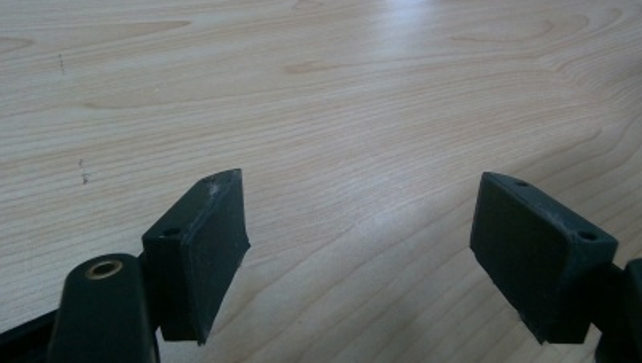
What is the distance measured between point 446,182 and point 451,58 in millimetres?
97

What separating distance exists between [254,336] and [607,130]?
0.213 m

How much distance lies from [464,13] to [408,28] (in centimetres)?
5.5

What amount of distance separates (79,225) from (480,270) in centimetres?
14.4

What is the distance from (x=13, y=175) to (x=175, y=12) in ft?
0.397

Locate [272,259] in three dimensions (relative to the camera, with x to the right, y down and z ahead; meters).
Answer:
(-0.017, 0.027, 0.121)

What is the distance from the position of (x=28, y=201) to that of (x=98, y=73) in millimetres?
70

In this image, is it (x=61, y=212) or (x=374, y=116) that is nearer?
(x=61, y=212)

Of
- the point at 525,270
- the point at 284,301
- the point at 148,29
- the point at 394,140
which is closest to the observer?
the point at 525,270

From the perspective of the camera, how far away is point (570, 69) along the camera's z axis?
0.221 m

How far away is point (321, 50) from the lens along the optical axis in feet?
0.640

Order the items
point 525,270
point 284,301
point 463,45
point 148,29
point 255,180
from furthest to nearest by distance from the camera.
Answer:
point 463,45 > point 148,29 > point 255,180 > point 284,301 > point 525,270

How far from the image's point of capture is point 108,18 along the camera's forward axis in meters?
0.186

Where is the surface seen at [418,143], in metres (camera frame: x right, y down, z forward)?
(0.046, -0.018, 0.163)

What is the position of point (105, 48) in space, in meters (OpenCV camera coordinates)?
(-0.106, -0.065, 0.172)

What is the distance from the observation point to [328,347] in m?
0.107

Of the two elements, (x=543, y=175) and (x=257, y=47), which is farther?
(x=257, y=47)

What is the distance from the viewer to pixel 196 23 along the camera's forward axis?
7.63 inches

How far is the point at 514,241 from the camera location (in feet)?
0.266

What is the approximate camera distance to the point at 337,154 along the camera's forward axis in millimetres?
153

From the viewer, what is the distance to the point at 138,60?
17.0 cm

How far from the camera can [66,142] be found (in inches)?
5.43
